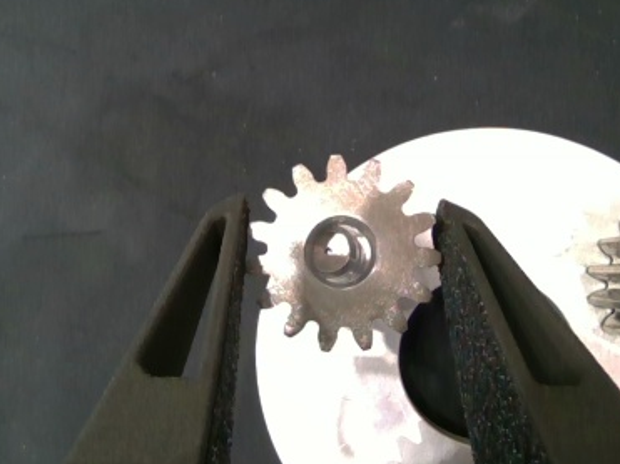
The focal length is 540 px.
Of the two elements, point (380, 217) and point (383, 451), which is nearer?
point (380, 217)

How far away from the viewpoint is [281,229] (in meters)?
0.110

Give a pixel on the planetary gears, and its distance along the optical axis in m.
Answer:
(345, 261), 0.117 m

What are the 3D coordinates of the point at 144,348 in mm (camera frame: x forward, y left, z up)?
(80, 25, -17)

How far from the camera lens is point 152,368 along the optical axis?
0.080m

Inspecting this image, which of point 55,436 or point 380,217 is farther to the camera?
point 55,436

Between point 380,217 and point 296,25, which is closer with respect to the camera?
point 380,217

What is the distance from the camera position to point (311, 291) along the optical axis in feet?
0.356

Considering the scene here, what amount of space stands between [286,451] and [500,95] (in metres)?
0.126

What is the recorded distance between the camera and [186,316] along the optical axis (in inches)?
3.65

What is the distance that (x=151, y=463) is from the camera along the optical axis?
0.065 metres

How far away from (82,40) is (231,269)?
0.431 feet

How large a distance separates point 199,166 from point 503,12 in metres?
0.107

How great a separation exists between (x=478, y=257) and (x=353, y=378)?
6.9 cm

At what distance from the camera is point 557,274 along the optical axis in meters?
0.156

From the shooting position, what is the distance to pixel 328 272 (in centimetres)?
11.5

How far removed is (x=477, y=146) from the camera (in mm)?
161

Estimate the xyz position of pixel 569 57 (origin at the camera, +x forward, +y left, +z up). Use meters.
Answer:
(0.166, -0.078, 0.053)
